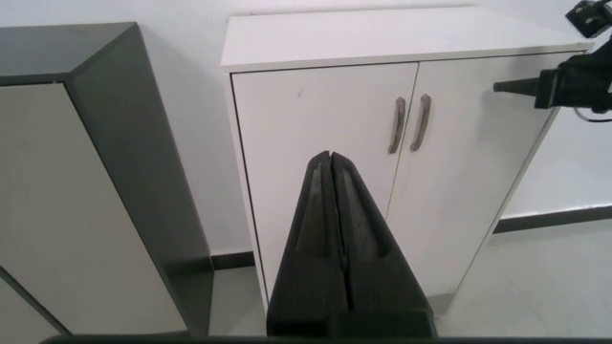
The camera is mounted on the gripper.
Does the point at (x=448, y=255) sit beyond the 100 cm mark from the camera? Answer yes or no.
No
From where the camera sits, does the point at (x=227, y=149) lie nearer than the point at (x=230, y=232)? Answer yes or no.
Yes
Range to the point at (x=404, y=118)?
Around 47.8 cm
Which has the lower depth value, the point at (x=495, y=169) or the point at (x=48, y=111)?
The point at (x=48, y=111)
